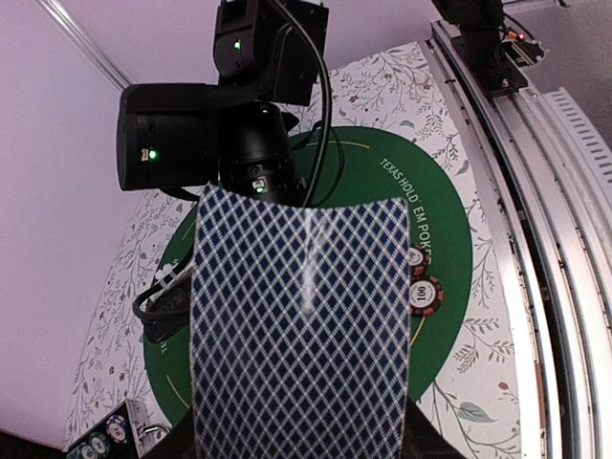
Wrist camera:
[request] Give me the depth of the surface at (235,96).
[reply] The surface at (235,96) appears at a camera distance of 19.1 cm.
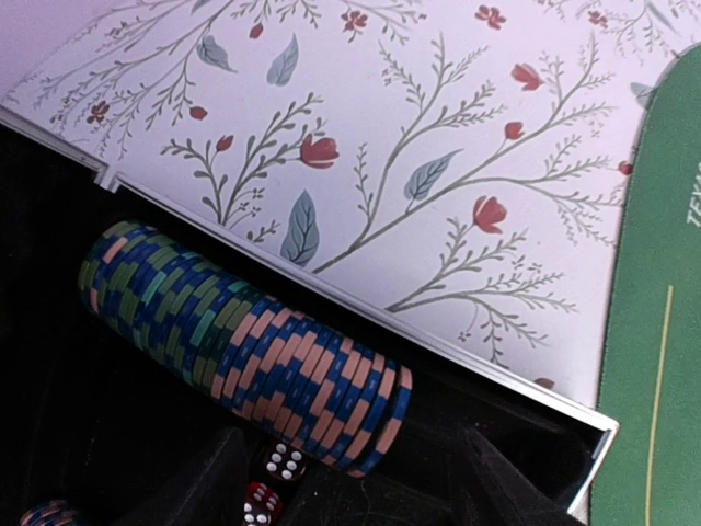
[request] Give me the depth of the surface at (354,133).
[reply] The surface at (354,133) appears at a camera distance of 15.0 cm.
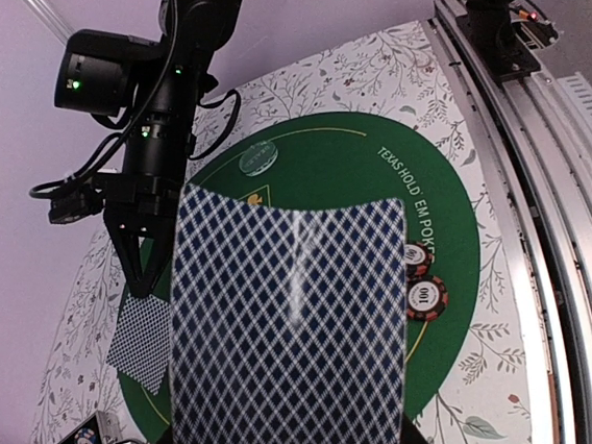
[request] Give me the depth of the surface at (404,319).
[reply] The surface at (404,319) appears at a camera distance of 7.1 cm.
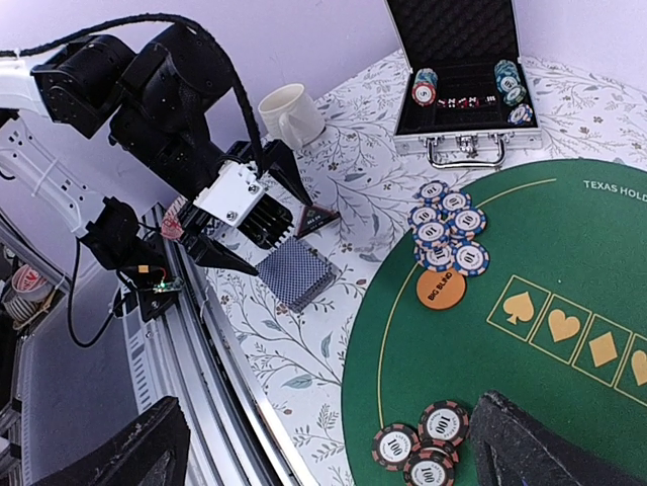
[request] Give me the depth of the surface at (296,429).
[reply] The surface at (296,429) appears at a camera distance of 29.0 cm.
